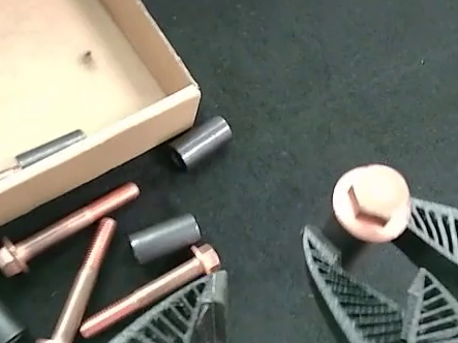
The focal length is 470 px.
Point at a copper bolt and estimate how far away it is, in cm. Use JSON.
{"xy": [205, 262], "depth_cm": 22.2}
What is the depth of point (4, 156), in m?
0.217
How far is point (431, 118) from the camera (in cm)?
27.2
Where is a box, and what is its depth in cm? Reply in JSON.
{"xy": [49, 60], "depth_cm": 23.1}
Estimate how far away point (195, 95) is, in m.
0.208
